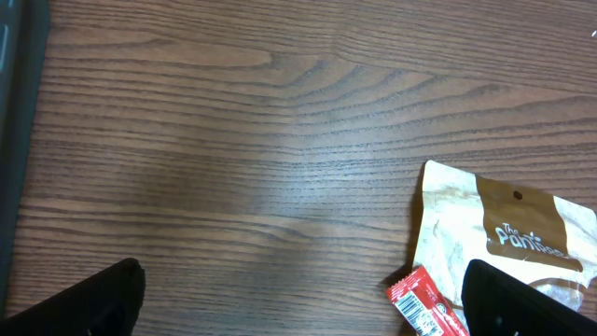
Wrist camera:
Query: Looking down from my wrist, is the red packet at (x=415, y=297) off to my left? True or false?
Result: false
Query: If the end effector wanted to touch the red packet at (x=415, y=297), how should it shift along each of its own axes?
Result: 8.2 cm to the right / 10.2 cm down / 8.0 cm forward
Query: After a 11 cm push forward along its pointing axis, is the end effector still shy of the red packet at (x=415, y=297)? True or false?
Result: false
